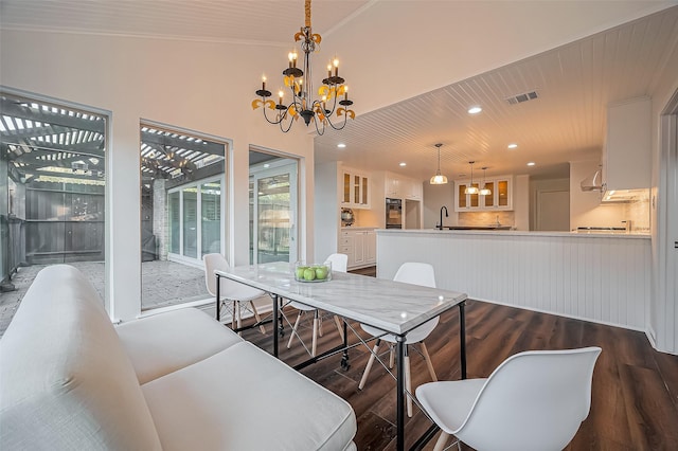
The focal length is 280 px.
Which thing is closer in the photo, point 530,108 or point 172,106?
point 172,106

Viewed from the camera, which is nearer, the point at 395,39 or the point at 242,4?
the point at 242,4

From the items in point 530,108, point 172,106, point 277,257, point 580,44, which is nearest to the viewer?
point 580,44

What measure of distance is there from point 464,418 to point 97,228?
3077 mm

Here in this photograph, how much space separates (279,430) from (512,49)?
10.0 feet

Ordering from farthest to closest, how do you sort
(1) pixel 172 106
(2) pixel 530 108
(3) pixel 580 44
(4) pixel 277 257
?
1. (4) pixel 277 257
2. (2) pixel 530 108
3. (1) pixel 172 106
4. (3) pixel 580 44

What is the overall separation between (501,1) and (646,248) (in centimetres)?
291

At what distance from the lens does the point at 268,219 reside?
4254mm

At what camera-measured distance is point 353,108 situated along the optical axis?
356 centimetres

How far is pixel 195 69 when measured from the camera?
2.92 m

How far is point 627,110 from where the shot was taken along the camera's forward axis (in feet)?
10.4

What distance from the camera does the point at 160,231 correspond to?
298 centimetres

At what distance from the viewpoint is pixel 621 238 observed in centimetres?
312

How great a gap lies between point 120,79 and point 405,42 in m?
2.77

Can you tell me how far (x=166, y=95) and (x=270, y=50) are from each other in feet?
4.72

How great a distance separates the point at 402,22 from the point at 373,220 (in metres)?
4.81

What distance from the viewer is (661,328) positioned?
2.49m

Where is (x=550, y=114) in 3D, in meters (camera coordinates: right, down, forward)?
(2.65, -1.39, 3.52)

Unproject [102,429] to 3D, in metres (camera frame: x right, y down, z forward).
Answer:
(-0.51, 0.44, 0.61)

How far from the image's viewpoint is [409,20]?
2.93m

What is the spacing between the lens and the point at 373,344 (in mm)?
2637

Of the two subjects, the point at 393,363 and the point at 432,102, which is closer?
the point at 393,363

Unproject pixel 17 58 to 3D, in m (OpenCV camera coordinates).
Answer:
(-2.31, -1.20, 2.02)
